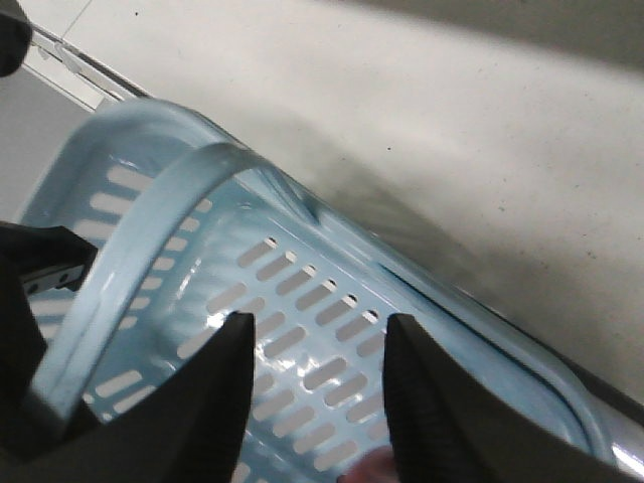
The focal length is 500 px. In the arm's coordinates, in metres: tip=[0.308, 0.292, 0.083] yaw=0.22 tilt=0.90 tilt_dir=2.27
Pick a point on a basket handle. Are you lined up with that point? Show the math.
Basket handle: pixel (63, 372)
Where the gripper would land, going straight down: (458, 392)
Error right in the picture ≈ -0.041 m
Error up in the picture ≈ -0.008 m (measured in the arm's xy plane; from this camera angle, the point appears above the landing spot)
Picture right, in the arm's axes = (cos(yaw), sin(yaw)) = (cos(0.22), sin(0.22)) = (0.976, 0.218)
Picture up, in the arm's axes = (-sin(yaw), cos(yaw)) = (-0.218, 0.976)
Move = error right × picture right + error up × picture up = -0.041 × (0.976, 0.218) + (-0.008) × (-0.218, 0.976) = (-0.038, -0.017) m
Target = tip + move = (0.308, 0.292) + (-0.038, -0.017) = (0.270, 0.275) m
Length of the move = √((-0.038)² + (-0.017)²) = 0.042 m
Lined up (within 0.02 m)? 0.042 ≥ 0.02, so no
